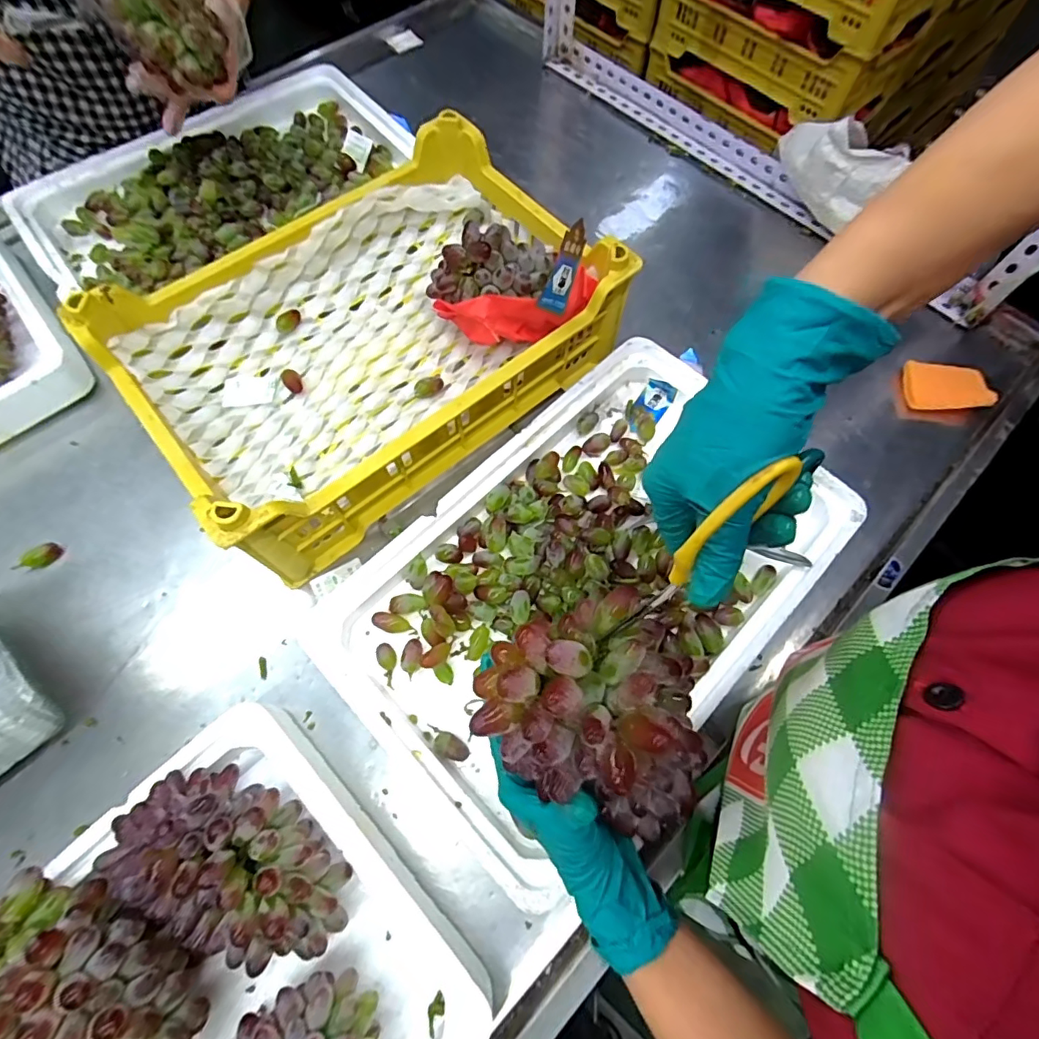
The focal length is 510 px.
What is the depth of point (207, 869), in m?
0.32
